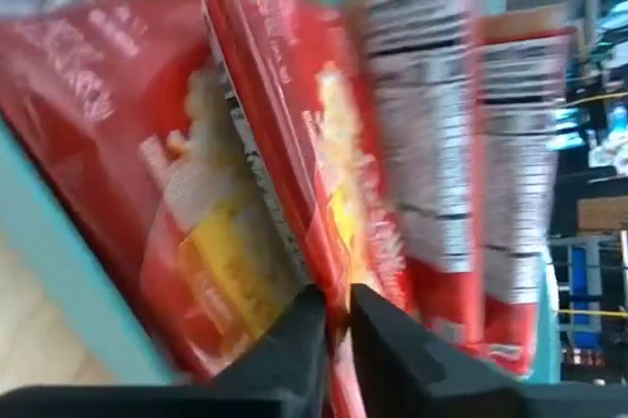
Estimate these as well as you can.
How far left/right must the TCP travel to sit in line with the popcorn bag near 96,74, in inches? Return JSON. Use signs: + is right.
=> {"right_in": -2}
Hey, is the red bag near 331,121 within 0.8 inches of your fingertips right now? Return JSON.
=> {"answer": false}
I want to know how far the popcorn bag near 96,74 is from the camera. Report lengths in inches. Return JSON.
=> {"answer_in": 3}
